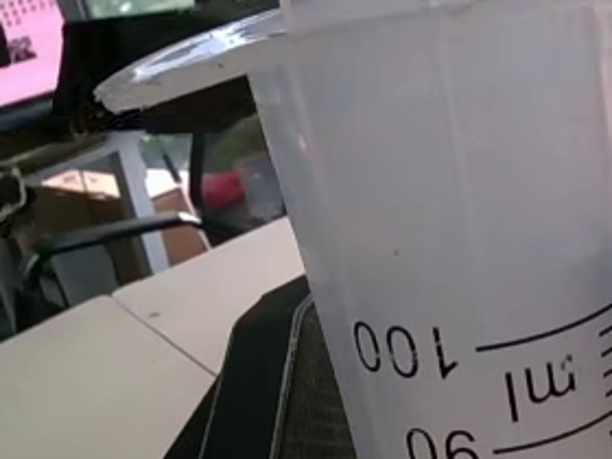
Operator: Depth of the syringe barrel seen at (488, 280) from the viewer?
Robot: Roughly 7.1 cm.
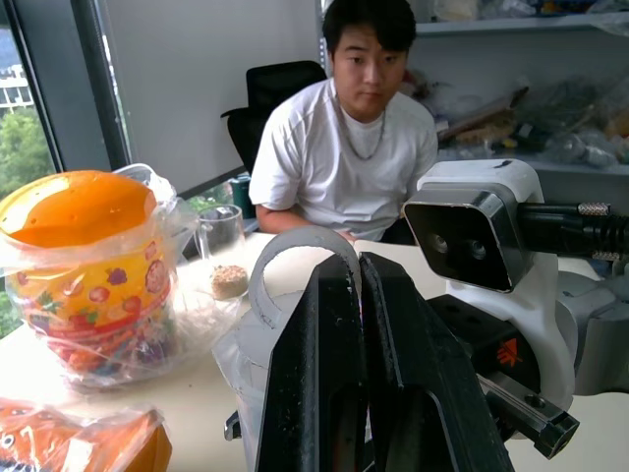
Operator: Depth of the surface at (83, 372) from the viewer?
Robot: Roughly 37.1 cm.
